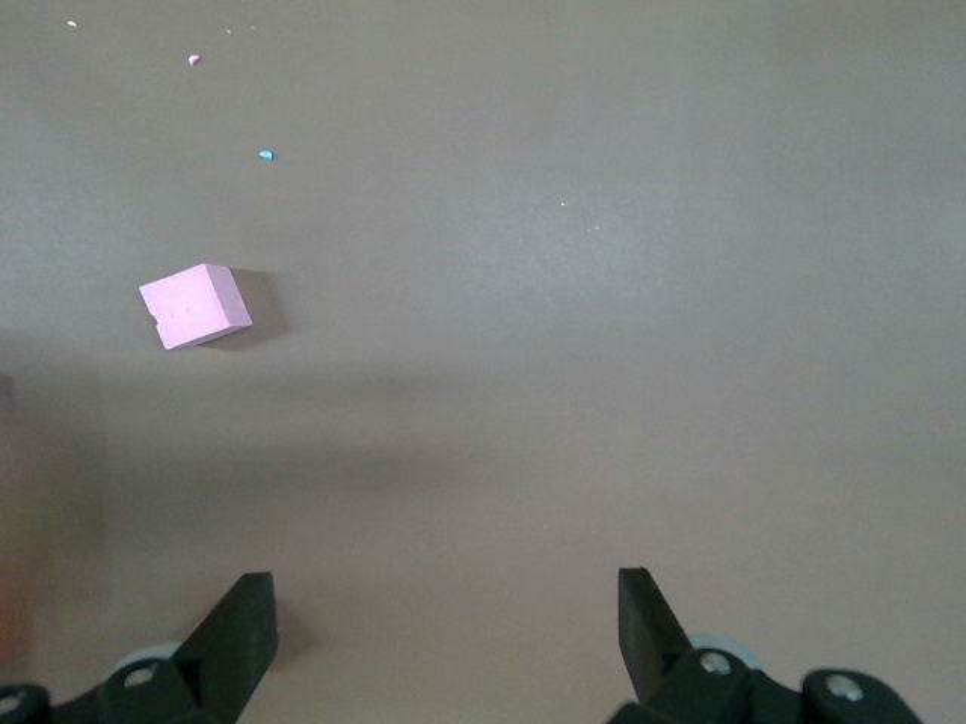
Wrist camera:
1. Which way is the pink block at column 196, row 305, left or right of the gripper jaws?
left
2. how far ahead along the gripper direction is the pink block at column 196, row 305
0.360 m
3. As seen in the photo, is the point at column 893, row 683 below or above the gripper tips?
below
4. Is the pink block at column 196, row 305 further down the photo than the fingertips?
no
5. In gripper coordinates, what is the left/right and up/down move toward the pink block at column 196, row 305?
0.240 m to the left, 0.071 m up
